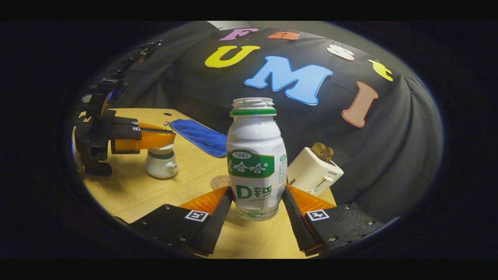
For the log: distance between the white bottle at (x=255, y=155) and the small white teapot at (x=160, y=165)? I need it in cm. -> roughly 20.6 centimeters
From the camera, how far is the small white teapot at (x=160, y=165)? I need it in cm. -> roughly 18.1 centimeters
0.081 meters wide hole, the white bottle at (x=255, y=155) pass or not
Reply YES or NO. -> YES
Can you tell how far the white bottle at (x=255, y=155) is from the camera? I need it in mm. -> roughly 95 millimeters
